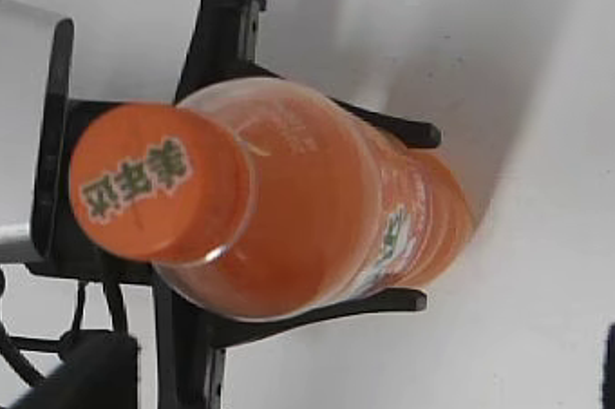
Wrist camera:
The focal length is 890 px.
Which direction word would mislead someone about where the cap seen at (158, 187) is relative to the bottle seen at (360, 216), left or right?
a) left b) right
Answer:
b)
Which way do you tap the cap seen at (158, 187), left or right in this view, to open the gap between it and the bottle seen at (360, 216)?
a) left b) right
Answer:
a)
